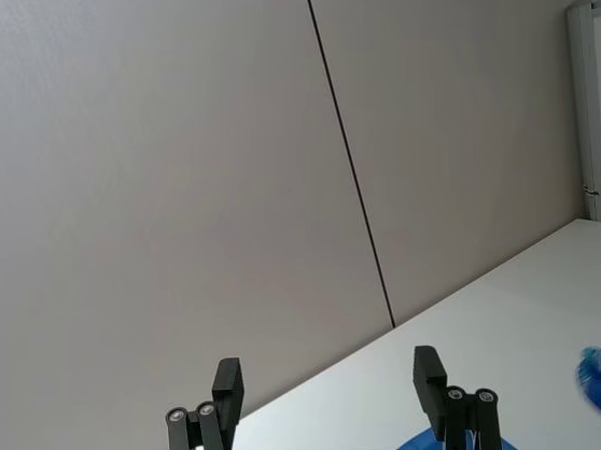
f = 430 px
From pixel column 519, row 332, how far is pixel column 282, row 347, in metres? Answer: 0.295
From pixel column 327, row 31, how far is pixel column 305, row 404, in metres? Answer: 0.446
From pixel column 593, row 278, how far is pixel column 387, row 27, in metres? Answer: 0.441
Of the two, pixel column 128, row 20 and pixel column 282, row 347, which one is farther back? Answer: pixel column 282, row 347
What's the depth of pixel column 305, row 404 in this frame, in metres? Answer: 0.513
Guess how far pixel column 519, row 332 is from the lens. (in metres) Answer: 0.518
